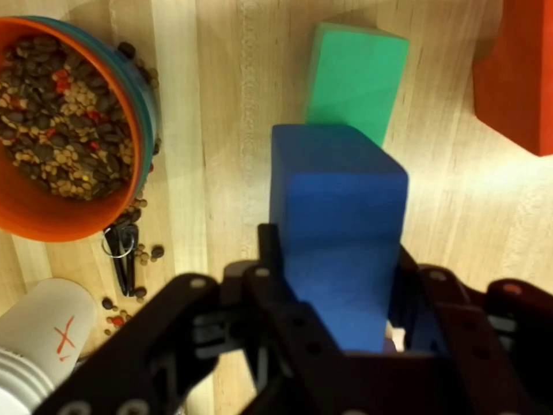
- camera range to the green arch at (x=359, y=81): 7.3 inches
- shallower of the blue block at (x=344, y=219) and the spot at pixel (x=143, y=87): The blue block at (x=344, y=219)
- measured depth of the spot at pixel (x=41, y=61): 8.8 inches
- camera-to-spot at pixel (x=146, y=161) distance: 9.0 inches
- closer to viewer the spot at pixel (x=167, y=267) vs the spot at pixel (x=163, y=128): The spot at pixel (x=163, y=128)
- estimated depth of the spot at pixel (x=106, y=231): 12.3 inches
- est. distance the blue block at (x=344, y=219) to the green arch at (x=359, y=81): 3.3 inches
